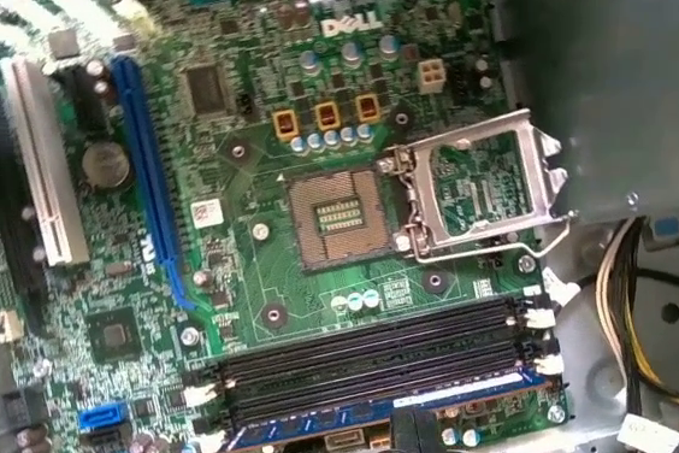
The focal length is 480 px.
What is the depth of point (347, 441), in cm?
21.1
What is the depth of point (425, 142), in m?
0.205
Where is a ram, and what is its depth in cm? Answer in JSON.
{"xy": [320, 423], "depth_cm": 19.8}
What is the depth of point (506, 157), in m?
0.217
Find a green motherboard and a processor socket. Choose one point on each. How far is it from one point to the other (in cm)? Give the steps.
Green motherboard: at (248, 286), depth ≈ 21.4 cm
Processor socket: at (344, 218), depth ≈ 21.4 cm
Difference in the image plane ≈ 5.3 cm
Depth difference = 21.4 − 21.4 = 0.0 cm
Distance = √(difference in the image plane² + depth difference²) = √(5.3² + 0.0²) = 5.3 cm
